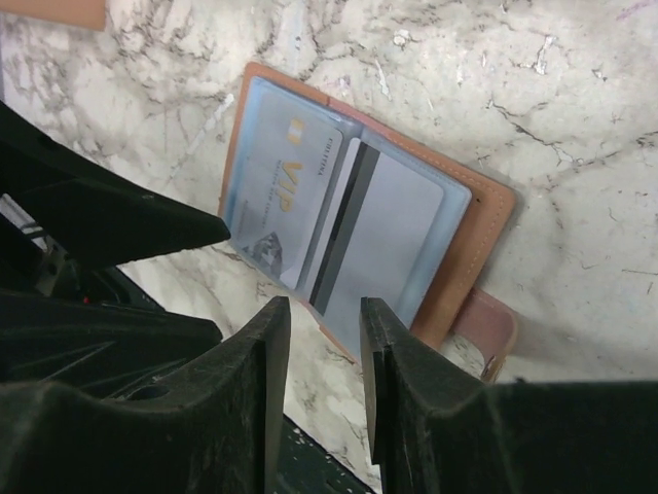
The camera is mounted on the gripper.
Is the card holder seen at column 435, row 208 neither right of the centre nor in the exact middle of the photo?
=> no
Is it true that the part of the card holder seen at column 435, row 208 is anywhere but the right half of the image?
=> no
